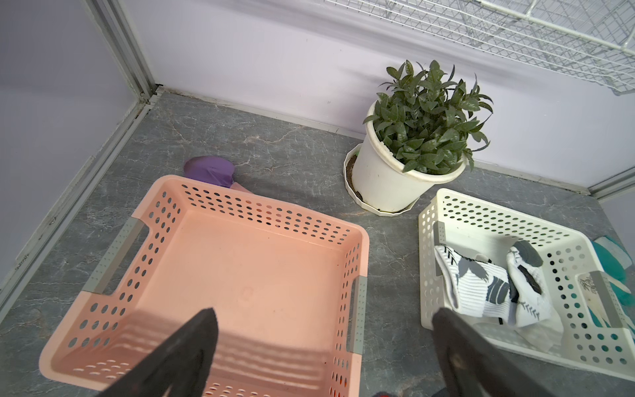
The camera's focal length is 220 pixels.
Would the sock at [477, 282] be in the half of this photo touching the neighbouring image if the neighbour went on the left? Return JSON. -> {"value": "no"}
Hit the potted plant from its left side, as seen in the image: would it move toward the picture's middle? Return JSON. -> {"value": "no"}
If this photo were printed as a transparency, would the sock at [477, 282] appear on the left or right when viewed face-up? Return JSON. -> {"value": "right"}
